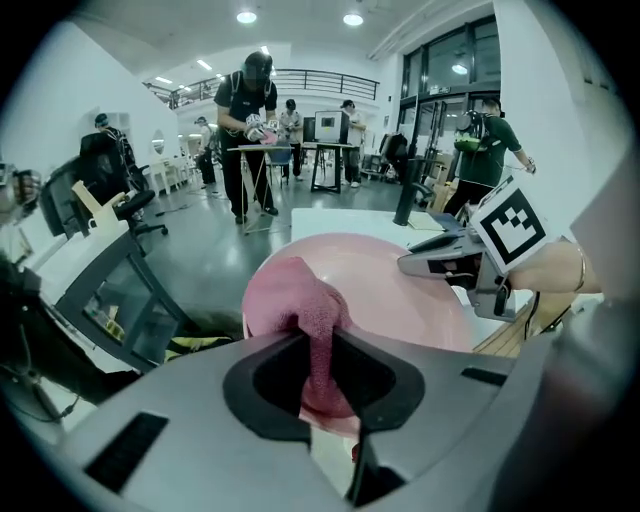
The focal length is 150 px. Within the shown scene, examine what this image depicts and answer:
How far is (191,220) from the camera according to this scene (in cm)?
142.9

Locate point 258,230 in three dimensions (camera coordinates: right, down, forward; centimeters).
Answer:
(-55.5, -21.9, 134.7)

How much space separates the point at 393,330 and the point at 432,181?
306.9 centimetres

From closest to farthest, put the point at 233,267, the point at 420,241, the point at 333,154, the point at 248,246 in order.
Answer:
the point at 420,241 → the point at 233,267 → the point at 248,246 → the point at 333,154

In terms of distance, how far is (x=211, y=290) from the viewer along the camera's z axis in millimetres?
819

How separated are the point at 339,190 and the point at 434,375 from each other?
2593 mm

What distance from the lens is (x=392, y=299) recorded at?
0.689 ft

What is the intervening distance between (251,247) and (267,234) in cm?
21.2

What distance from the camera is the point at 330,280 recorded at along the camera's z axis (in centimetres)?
23.2

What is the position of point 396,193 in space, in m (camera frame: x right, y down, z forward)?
(1.690, -1.313, 2.948)

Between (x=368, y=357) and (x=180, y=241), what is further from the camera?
(x=180, y=241)

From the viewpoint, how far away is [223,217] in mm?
1503

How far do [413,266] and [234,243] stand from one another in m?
1.291

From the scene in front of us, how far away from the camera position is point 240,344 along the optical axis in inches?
2.84

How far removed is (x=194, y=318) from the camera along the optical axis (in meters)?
0.699

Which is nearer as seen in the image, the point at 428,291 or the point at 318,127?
the point at 428,291

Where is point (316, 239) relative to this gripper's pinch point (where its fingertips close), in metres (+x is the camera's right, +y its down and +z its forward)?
(-0.011, -0.077, 0.130)

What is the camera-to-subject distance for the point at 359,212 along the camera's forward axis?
0.430m

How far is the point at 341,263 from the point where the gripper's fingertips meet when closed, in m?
0.144

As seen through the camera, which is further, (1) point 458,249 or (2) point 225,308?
(2) point 225,308

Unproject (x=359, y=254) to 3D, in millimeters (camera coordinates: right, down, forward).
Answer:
(69, 1, 249)

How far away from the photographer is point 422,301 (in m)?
0.192

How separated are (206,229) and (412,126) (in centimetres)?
546.6

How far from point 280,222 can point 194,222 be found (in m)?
1.003

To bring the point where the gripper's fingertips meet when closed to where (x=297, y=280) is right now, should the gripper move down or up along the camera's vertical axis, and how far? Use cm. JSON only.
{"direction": "up", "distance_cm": 3.3}

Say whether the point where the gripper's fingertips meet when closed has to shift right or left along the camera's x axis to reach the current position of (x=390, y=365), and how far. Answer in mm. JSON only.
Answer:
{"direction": "right", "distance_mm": 25}

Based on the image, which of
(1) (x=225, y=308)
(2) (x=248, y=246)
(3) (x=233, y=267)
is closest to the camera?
(1) (x=225, y=308)
